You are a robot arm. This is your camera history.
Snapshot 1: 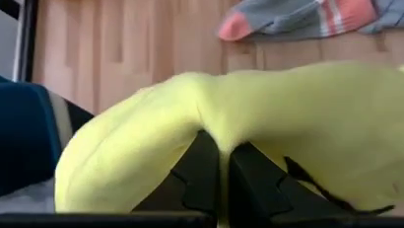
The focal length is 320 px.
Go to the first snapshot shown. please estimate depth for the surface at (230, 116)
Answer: 99 mm
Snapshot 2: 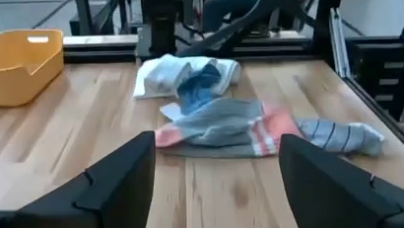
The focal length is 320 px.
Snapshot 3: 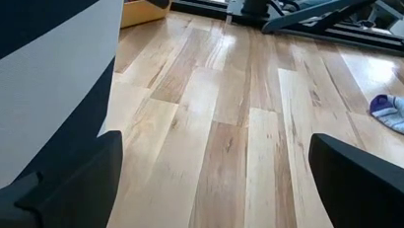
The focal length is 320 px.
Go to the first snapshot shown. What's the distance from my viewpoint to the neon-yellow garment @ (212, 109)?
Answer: 99 mm
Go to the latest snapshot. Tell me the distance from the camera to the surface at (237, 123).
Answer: 396 mm
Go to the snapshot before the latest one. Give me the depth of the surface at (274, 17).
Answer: 766 mm
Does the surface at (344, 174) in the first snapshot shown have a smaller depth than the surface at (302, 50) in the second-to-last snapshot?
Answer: yes
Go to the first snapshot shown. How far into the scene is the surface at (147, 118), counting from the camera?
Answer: 107 mm
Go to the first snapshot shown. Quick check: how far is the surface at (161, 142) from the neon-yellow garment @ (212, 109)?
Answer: 20 mm
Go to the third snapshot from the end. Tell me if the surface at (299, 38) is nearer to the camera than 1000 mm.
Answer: yes
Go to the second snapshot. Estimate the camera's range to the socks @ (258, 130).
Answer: 509 mm
